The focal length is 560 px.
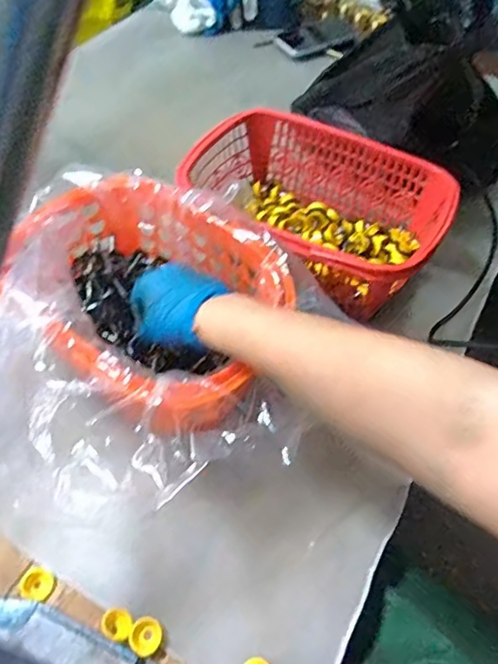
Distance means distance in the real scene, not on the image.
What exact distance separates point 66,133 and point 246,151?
0.276 metres

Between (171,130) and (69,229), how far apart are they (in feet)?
1.135

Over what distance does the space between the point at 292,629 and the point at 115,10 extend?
140.5 centimetres

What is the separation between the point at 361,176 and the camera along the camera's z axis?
0.665 m

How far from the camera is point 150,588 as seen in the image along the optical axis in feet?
1.491

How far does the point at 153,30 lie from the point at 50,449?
0.833 metres

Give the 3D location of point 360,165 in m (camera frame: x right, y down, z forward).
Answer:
(0.132, -0.198, 0.654)

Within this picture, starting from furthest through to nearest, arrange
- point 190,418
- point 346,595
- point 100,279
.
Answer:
point 100,279
point 346,595
point 190,418

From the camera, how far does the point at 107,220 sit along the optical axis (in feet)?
1.921

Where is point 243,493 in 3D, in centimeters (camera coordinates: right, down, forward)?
(-0.5, 14.1, 49.4)

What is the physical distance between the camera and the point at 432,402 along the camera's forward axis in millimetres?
316

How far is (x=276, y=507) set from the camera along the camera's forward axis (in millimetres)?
493

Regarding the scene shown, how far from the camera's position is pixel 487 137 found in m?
0.681

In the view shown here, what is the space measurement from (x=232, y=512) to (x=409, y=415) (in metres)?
0.220

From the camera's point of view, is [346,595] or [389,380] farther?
[346,595]

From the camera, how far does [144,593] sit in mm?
454

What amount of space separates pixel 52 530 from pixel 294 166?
0.491m

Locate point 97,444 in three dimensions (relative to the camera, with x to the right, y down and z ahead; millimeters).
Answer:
(-110, 82, 411)

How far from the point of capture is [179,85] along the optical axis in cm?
85.7

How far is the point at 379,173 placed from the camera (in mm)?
649

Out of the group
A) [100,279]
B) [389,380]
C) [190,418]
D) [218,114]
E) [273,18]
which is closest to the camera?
[389,380]

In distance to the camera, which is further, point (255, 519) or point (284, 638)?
point (255, 519)

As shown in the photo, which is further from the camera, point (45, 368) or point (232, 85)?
point (232, 85)
